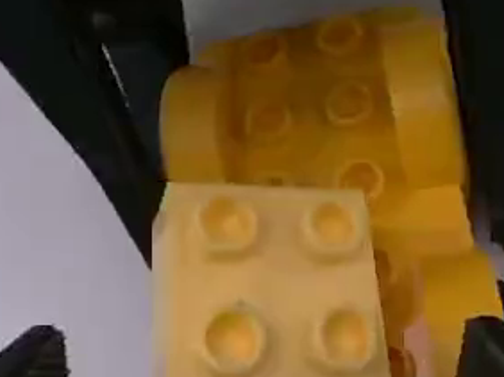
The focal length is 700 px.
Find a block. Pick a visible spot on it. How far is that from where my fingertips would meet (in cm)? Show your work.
Where the fingertips would meet: at (266, 361), depth ≈ 9.5 cm
Block: at (272, 360), depth ≈ 9.3 cm
Forward = object depth − fingertip depth = 9.3 − 9.5 = -0.2 cm
Right of the fingertips ≈ 0.1 cm
Down from the fingertips ≈ -0.1 cm
Straight-line distance = √(forward² + right² + down²) = √((-0.2)² + 0.1² + (-0.1)²) = 0.2 cm
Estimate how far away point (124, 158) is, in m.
0.12
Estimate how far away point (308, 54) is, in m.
0.14
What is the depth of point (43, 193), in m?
0.18
